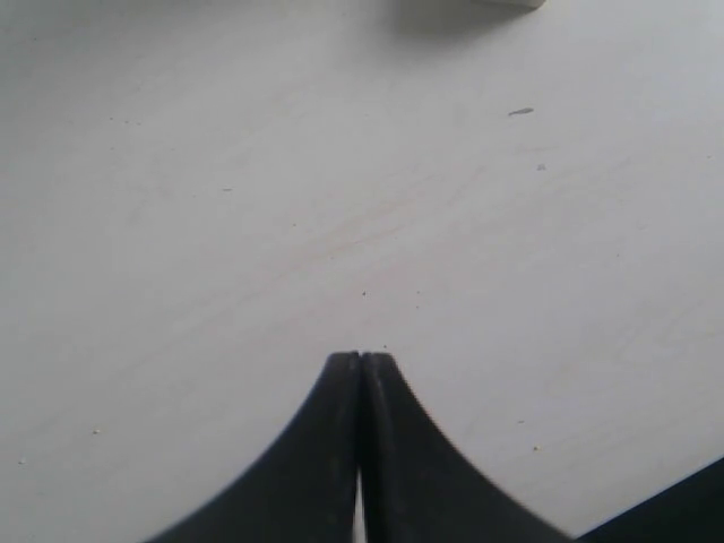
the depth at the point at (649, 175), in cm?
Depth: 30.5 cm.
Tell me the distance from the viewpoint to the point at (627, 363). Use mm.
302 mm.
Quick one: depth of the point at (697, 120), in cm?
I'd estimate 30.6 cm.
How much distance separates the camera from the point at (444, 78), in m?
About 0.302 m.
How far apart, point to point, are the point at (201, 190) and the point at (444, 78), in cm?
It's about 14.3 cm.
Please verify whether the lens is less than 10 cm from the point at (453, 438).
no
